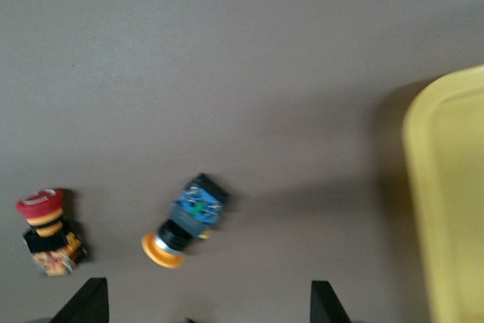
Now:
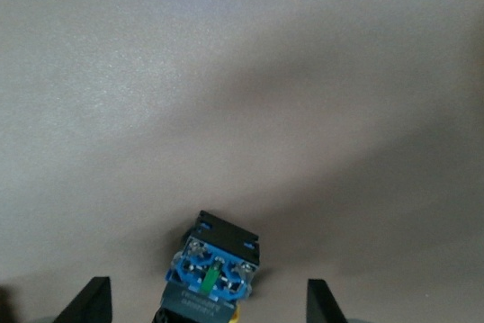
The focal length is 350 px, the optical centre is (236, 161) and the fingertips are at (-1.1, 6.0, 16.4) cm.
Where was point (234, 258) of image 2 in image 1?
[212, 200]
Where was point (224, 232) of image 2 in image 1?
[211, 186]
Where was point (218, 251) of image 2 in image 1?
[205, 194]
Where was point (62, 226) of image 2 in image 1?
[119, 163]
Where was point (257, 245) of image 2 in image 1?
[227, 198]
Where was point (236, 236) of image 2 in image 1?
[216, 190]
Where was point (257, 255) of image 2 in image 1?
[225, 202]
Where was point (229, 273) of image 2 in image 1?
[208, 207]
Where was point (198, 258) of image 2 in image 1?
[194, 195]
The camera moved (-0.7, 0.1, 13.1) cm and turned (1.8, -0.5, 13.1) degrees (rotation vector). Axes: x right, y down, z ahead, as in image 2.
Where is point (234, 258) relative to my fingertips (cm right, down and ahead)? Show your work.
In image 1: (212, 200)
Lens distortion: small
Without the rotation = (212, 200) rotated by (-1.8, 0.5, -13.1) degrees = (226, 215)
Parallax in y = 215 − 258 = -43 px
Pixels from centre = 215 − 161 = 54 px
Depth = (focal length × move down − pixels from centre × move ahead) / parallax = (350 × 0.1 − 54 × 13.1) / (-43) = (35 − 707.4) / (-43) = -672.4 / (-43) = 15.6 cm
Right of the camera = (x − centre x) × depth / focal length = (234 − 236) × 15.6 / 350 = -0.1 cm
Down from the camera = (y − centre y) × depth / focal length = (258 − 161) × 15.6 / 350 = 4.3 cm
Offset = (right, down, depth) − fingertips = (-0.1, 4.3, 15.6) − (-1.1, 6.0, 16.4) = (1.0, -1.7, -0.8) cm
Between the fingers? maybe
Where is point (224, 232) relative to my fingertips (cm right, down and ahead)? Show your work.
In image 1: (211, 186)
Lens distortion: small
Without the rotation = (211, 186) rotated by (-1.8, 0.5, -13.1) degrees = (222, 202)
Parallax in y = 202 − 232 = -30 px
Pixels from centre = 202 − 161 = 41 px
Depth = (focal length × move down − pixels from centre × move ahead) / parallax = (350 × 0.1 − 41 × 13.1) / (-30) = (35 − 537.1) / (-30) = -502.1 / (-30) = 16.7 cm
Right of the camera = (x − centre x) × depth / focal length = (224 − 236) × 16.7 / 350 = -0.6 cm
Down from the camera = (y − centre y) × depth / focal length = (232 − 161) × 16.7 / 350 = 3.4 cm
Offset = (right, down, depth) − fingertips = (-0.6, 3.4, 16.7) − (-1.1, 6.0, 16.4) = (0.5, -2.6, 0.3) cm
Between the fingers? no
